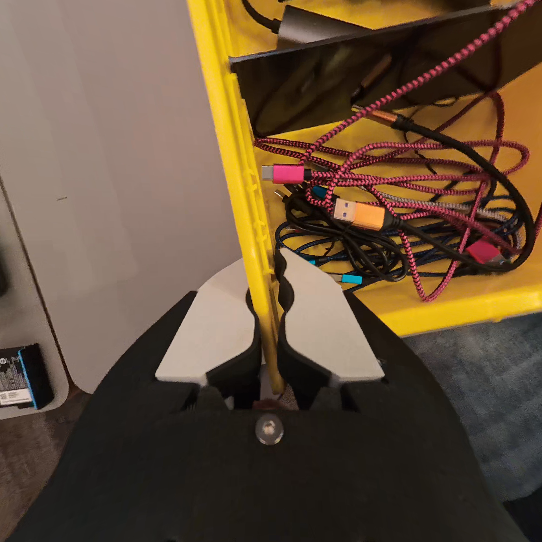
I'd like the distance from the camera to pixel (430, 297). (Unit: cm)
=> about 15.2 cm
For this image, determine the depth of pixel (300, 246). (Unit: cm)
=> about 17.7 cm
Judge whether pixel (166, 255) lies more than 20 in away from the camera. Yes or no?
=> no
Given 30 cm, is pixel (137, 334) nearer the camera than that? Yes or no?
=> yes
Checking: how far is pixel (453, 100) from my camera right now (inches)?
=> about 6.4 in
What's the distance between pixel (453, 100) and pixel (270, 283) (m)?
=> about 0.192 m
